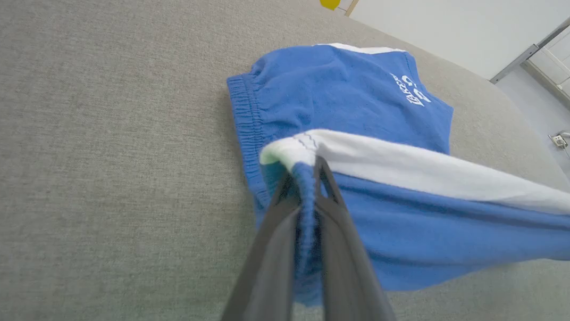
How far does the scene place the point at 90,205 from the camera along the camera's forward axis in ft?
0.467

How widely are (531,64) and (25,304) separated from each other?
3.680 meters

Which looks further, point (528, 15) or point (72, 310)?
point (528, 15)

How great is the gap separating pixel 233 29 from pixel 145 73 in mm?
105

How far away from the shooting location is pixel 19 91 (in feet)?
0.505

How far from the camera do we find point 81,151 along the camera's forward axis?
0.152m

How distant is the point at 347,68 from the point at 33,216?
27.6 cm

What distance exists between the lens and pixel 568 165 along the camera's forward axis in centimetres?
158.7

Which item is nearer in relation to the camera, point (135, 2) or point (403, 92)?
point (135, 2)

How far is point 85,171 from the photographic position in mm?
148

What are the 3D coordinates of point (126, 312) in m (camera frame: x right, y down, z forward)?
(-0.077, 0.073, 0.130)

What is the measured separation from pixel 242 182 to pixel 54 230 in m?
0.100

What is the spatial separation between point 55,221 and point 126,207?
32 millimetres

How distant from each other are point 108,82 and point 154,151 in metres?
0.061

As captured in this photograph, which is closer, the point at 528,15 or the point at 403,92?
the point at 403,92

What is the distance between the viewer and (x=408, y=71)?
1.118 ft

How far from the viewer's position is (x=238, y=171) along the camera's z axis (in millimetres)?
182

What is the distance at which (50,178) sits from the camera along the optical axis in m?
0.141

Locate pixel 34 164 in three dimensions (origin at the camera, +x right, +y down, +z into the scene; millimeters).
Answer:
(-134, 2, 141)

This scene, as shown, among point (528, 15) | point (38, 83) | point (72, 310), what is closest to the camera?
point (72, 310)

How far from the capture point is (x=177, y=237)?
0.496 ft

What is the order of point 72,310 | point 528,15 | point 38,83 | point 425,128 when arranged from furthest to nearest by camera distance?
point 528,15, point 425,128, point 38,83, point 72,310

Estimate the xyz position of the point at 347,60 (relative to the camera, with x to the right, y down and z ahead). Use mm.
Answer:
(70, -111, 282)
